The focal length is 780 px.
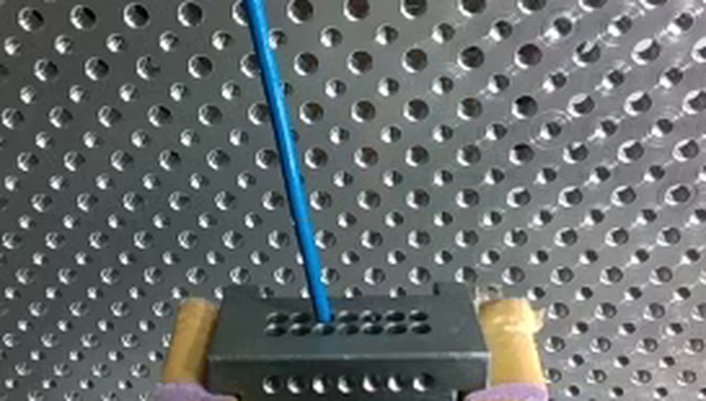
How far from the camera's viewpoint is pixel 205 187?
321mm

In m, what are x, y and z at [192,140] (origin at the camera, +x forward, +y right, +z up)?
(0.312, -0.064, 0.024)

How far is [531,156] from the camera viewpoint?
0.303 metres

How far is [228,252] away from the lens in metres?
0.339

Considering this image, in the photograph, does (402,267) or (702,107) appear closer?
(702,107)

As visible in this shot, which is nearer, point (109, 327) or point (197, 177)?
point (197, 177)

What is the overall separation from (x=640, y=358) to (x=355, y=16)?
20.3cm

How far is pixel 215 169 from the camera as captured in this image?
0.316 m

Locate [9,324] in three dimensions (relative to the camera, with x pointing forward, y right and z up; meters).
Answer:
(0.374, -0.166, -0.060)

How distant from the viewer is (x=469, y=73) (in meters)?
0.286

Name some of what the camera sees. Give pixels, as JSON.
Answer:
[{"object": "black connector", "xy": [345, 358]}, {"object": "cable", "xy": [278, 104]}]

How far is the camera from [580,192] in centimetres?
30.9

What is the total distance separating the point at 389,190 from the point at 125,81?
0.111 metres

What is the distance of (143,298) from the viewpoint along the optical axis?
0.358m

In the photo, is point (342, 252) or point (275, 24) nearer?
point (275, 24)

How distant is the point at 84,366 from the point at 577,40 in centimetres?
27.7

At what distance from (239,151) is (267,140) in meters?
0.013

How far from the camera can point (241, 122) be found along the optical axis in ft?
0.996
